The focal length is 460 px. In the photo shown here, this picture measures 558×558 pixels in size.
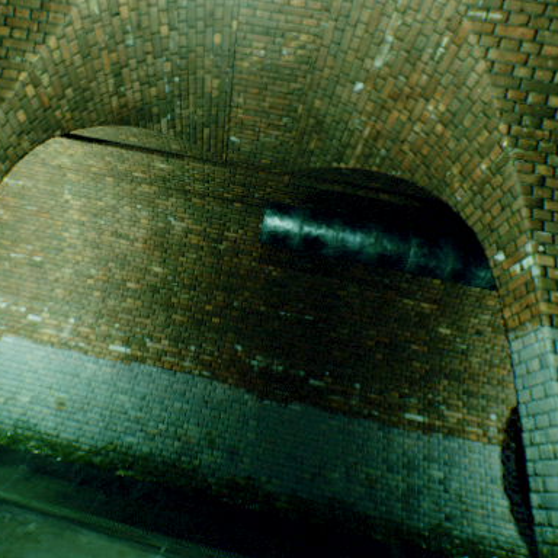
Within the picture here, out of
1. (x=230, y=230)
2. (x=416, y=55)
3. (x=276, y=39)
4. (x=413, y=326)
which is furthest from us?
(x=413, y=326)

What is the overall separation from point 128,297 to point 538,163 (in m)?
6.48

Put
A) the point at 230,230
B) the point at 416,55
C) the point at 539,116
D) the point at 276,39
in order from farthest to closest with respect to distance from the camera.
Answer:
the point at 230,230 > the point at 276,39 > the point at 416,55 > the point at 539,116

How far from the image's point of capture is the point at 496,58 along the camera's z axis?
12.4ft

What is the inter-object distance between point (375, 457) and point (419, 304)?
2528mm

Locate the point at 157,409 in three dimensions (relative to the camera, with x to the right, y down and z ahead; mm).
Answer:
(-2011, 2073, 7754)

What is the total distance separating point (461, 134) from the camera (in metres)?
4.31

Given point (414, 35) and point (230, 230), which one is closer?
point (414, 35)

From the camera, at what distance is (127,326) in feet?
26.5

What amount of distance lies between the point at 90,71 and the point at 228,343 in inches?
206

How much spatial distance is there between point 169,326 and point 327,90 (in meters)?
4.96

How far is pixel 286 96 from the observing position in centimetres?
524

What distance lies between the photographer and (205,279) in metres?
8.25

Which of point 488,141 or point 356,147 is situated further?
point 356,147

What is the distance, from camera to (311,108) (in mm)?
5333

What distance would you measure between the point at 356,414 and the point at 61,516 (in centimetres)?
588

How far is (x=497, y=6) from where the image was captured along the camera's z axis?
3612 millimetres

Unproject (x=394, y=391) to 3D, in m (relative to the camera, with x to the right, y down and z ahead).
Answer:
(1.84, 1.79, 8.45)

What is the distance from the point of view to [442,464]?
8200mm

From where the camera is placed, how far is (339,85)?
16.1ft

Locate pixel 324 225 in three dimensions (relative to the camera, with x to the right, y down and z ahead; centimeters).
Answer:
(59, -75, 644)

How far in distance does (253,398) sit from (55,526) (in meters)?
5.60

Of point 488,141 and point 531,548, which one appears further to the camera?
point 531,548
